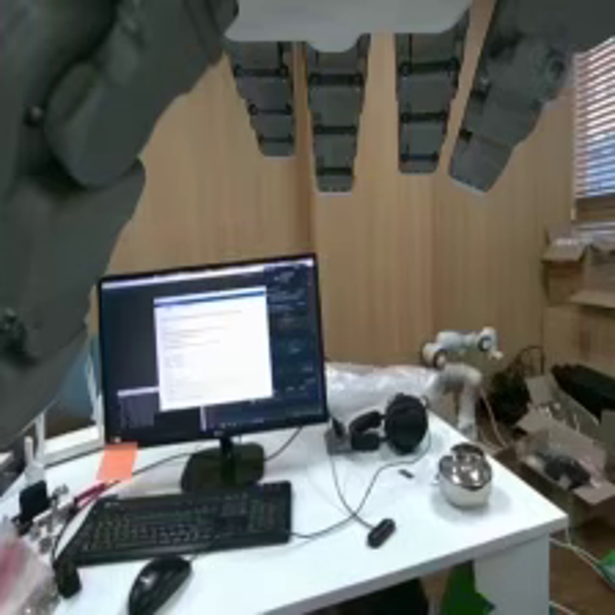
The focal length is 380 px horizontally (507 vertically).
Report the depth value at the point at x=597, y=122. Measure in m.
2.829 m

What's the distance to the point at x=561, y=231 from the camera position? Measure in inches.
122.7 in

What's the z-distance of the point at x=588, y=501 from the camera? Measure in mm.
1732 mm

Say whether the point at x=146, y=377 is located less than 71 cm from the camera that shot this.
no

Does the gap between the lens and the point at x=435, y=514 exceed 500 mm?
yes

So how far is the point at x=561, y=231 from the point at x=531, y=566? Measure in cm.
303.0 cm

